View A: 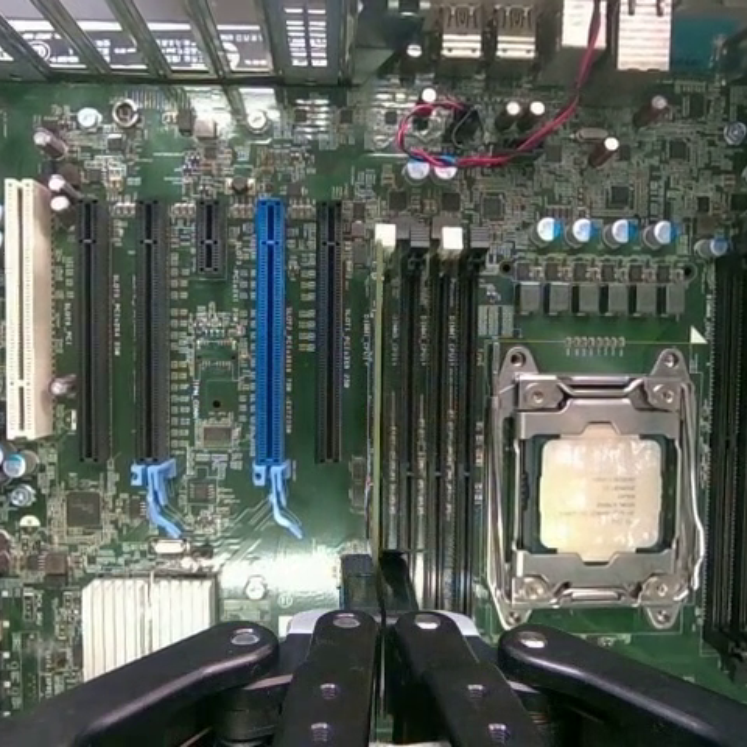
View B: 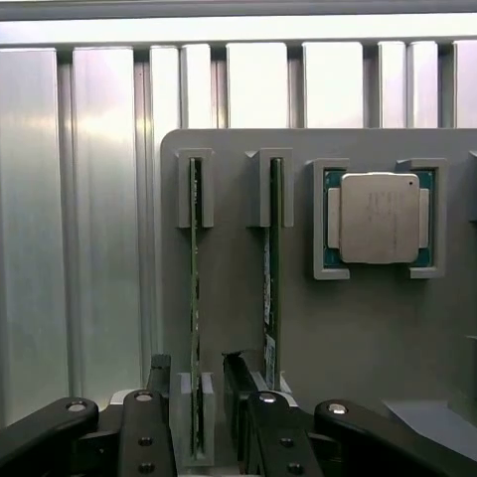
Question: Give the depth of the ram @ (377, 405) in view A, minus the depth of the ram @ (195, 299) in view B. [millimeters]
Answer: 30 mm

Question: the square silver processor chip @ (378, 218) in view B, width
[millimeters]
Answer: 38 mm

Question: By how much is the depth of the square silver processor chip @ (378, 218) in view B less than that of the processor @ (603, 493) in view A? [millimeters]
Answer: 31 mm

